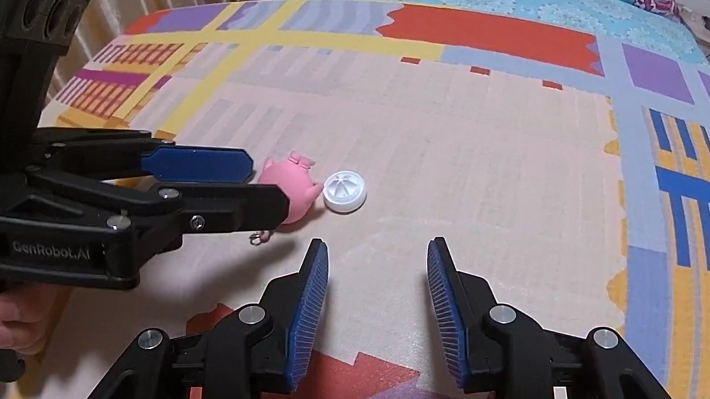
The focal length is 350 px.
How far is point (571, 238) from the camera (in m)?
0.141
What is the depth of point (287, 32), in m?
0.287
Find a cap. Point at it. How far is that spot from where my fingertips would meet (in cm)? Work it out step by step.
Where the fingertips would meet: at (387, 263), depth ~ 12.9 cm
Cap: at (345, 191), depth ~ 16.1 cm
Ahead = object depth - fingertip depth = 16.1 - 12.9 = 3.2 cm
Right of the fingertips ~ -1.9 cm
Down from the fingertips ~ -2.5 cm
Straight-line distance = sqrt(ahead**2 + right**2 + down**2) = sqrt(3.2**2 + (-1.9)**2 + (-2.5)**2) = 4.5 cm
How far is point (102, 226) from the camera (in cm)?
6.5
